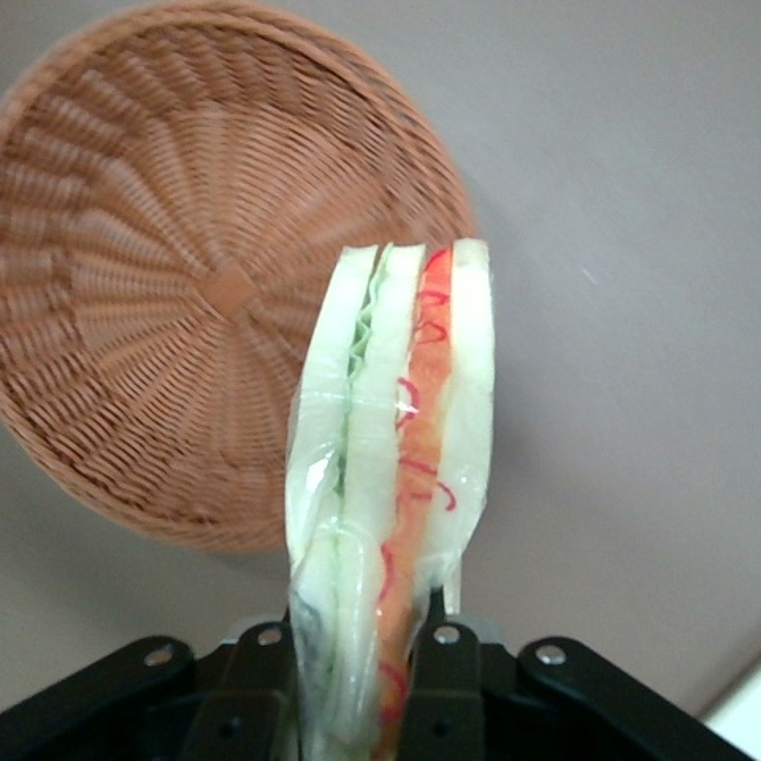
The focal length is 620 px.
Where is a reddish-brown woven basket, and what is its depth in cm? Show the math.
Location: (173, 181)
Opposite edges: (49, 471), (323, 31)
Size in pixels = √((323 − 49)² + (471 − 31)²) = 518 px
Real size ≈ 28.5 cm
Depth = focal length × real size ÷ size in pixels = 620 × 28.5 ÷ 518 = 34.1 cm
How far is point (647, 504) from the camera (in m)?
0.385
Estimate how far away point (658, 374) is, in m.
0.371
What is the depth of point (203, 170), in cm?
36.2
